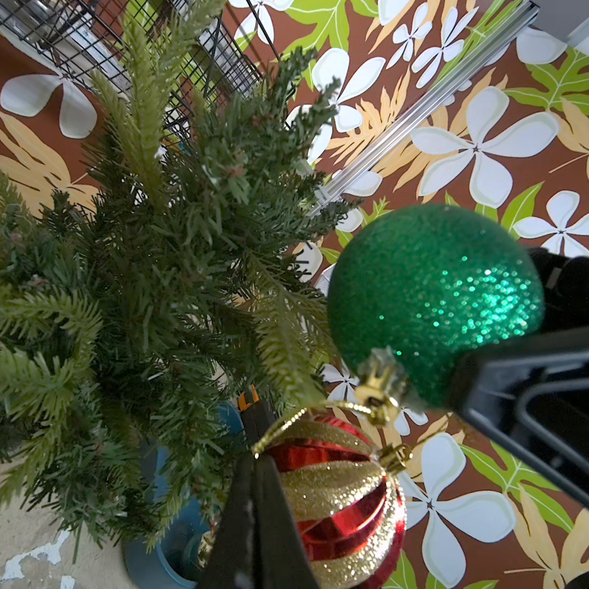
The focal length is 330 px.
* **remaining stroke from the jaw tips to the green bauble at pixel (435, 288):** 0.9 centimeters
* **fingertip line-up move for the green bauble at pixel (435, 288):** 4.4 centimeters to the right, then 5.2 centimeters up
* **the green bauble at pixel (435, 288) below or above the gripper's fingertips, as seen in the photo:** above
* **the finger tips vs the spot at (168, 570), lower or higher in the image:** higher
